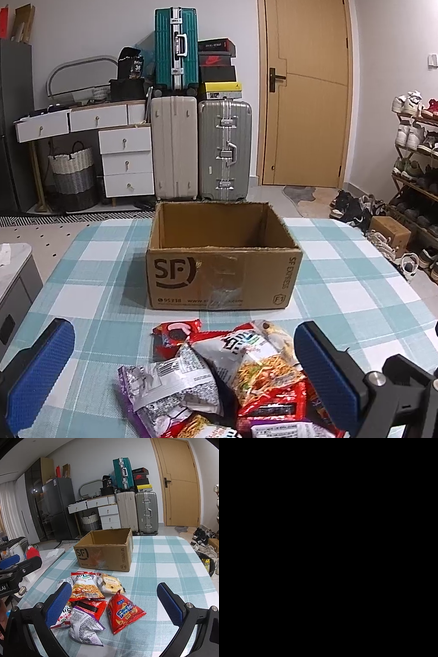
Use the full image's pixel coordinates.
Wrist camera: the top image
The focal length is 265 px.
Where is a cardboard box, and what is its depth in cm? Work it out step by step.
Location: (220, 259)
Edges: (145, 255), (302, 257)
Span in pixels = √((302 − 145)² + (257 − 255)²) = 157 px
Physical span ≈ 20.9 cm
Distance from the camera = focal length × physical span / span in pixels = 265 × 20.9 / 157 = 35.3 cm
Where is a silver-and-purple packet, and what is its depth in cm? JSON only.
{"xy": [170, 388], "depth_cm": 21.4}
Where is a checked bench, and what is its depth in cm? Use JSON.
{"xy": [354, 294], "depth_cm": 39.2}
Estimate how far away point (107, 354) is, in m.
0.32
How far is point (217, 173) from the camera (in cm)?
178.7
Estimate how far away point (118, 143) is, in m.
1.69
